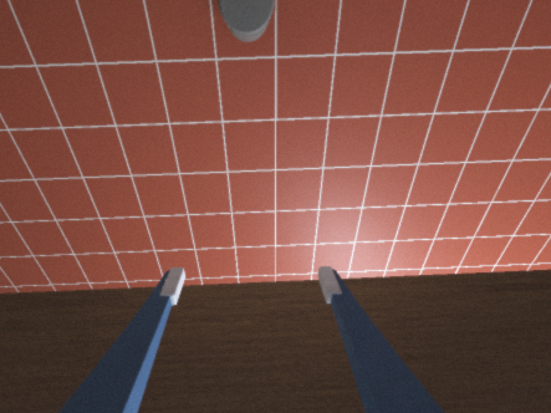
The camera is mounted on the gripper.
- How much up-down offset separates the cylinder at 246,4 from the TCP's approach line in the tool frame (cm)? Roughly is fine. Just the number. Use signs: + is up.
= 12
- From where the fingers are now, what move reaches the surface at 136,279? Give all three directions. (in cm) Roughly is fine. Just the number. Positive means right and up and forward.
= [-14, -12, 12]
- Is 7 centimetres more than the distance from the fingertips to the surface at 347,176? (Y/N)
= N
